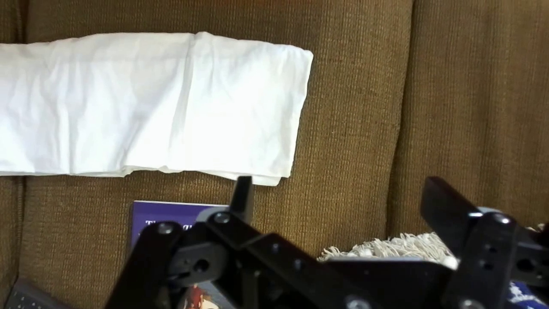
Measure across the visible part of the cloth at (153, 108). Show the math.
Physical size ≈ 17.6 cm
Edges: (151, 169), (157, 33)
Apparent size = √((157 - 151)² + (169 - 33)²) = 136 px
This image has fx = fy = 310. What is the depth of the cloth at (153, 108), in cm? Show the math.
Depth = focal length × physical size / apparent size = 310 × 17.6 / 136 = 40.1 cm
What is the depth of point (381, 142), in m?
0.425
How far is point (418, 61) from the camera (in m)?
0.429
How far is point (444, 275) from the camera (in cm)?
8.8
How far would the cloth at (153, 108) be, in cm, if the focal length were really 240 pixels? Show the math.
Depth = focal length × physical size / apparent size = 240 × 17.6 / 136 = 31.1 cm
